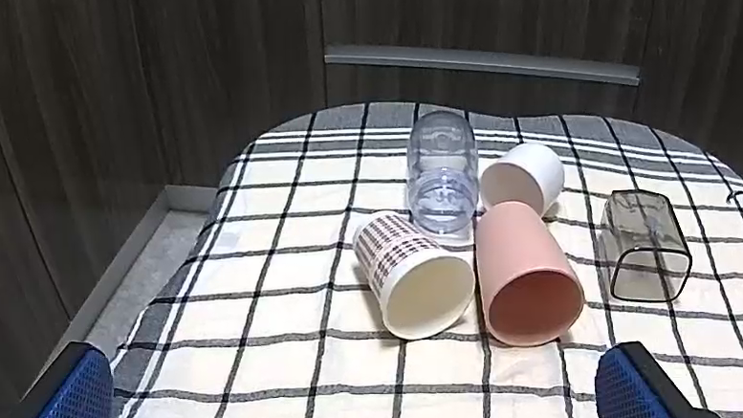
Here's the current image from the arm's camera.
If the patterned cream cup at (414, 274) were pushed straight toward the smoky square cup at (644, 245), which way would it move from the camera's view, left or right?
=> Right
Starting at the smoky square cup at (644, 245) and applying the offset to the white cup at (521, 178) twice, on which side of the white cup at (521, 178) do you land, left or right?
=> Left
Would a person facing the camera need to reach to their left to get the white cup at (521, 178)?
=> Yes
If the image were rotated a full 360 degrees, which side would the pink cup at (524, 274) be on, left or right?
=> Right
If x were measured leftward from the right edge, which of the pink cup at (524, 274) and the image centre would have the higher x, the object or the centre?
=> The centre
